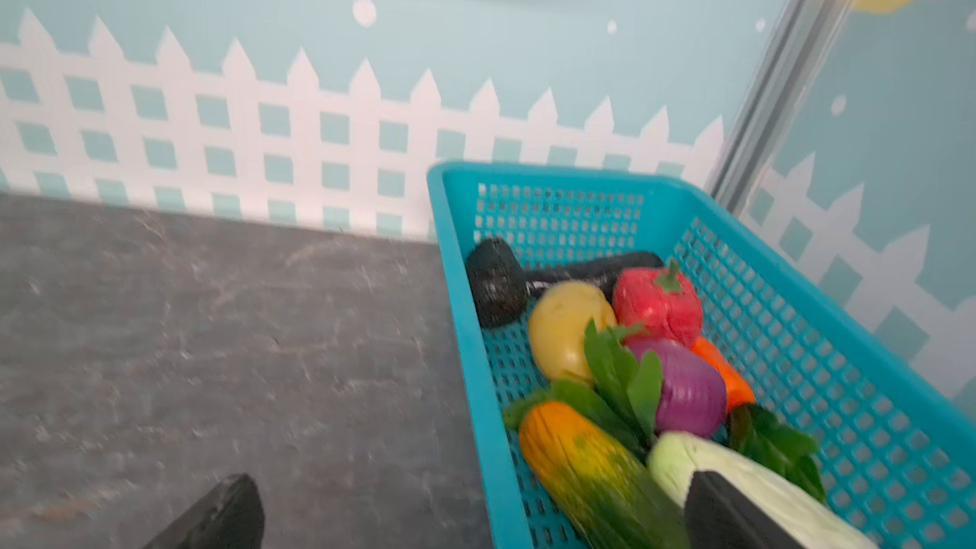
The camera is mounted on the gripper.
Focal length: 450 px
1. How many cm is the purple onion from the camera along each axis? The axes are x forward, y left, z up; give signed x, y, z.
(28.3, -13.8, -9.1)
2. Give the coordinates of the red bell pepper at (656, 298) relative to where the fingertips meet when the gripper is closed, in cm, camera axes x forward, y left, z up.
(24.7, -14.0, 1.5)
3. Please report the offset of the orange carrot from the fingertips as a signed x, y, z triple in cm along the camera axes x forward, y left, z up.
(22.7, -19.0, -4.3)
